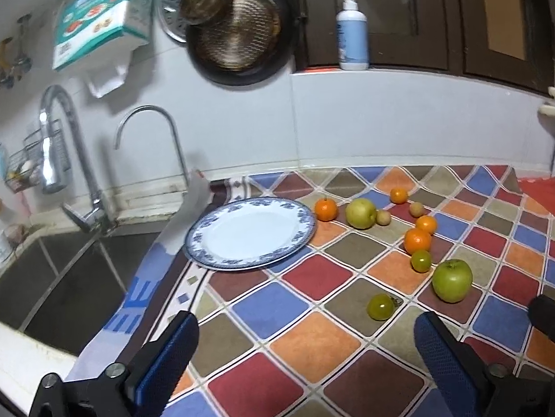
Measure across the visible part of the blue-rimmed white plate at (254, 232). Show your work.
Physical size ≈ 21.9 cm
Edges: (184, 248), (314, 219)
Size in the image = √((314 - 184)² + (248 - 219)²) = 133 px
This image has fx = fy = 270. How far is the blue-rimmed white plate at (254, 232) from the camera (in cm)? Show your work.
Distance = focal length · physical size / size in the image = 270 · 21.9 / 133 = 44.5 cm
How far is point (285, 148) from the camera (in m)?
0.56
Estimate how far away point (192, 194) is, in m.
0.50
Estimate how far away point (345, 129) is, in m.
0.54
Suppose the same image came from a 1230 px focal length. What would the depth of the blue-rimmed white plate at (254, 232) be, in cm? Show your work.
Distance = focal length · physical size / size in the image = 1230 · 21.9 / 133 = 202.5 cm
